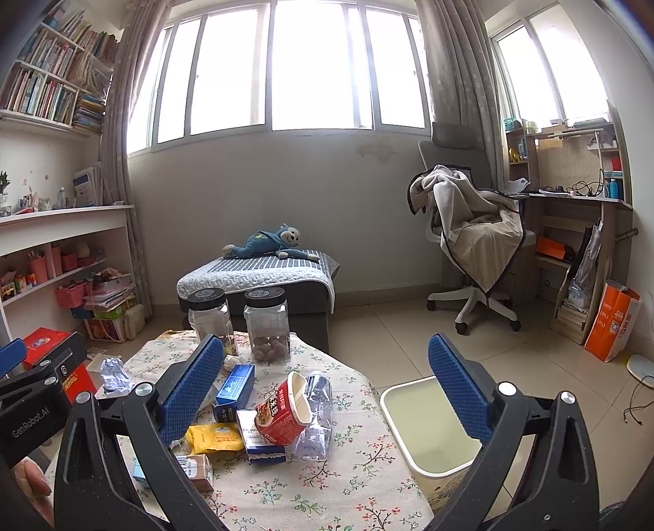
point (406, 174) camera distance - 141.6 centimeters
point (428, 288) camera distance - 157.8 centimeters
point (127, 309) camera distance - 108.0 centimeters
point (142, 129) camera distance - 116.2 centimeters
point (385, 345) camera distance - 107.0 centimeters
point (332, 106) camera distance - 132.0 centimeters
